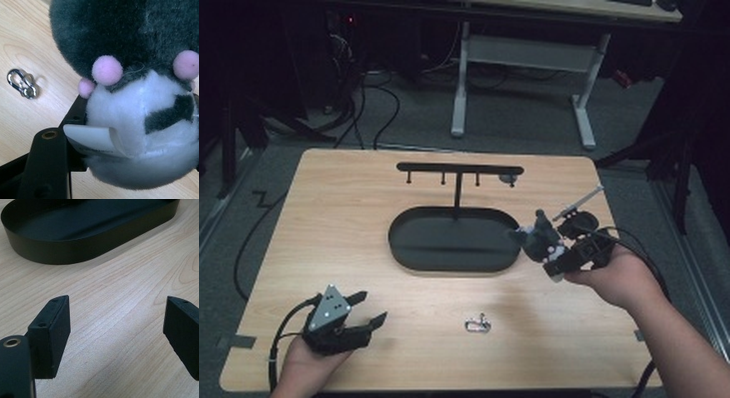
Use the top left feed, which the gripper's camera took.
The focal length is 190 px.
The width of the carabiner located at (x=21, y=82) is 25 mm.
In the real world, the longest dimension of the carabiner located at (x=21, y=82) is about 47 mm.
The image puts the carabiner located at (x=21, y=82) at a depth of 242 mm.
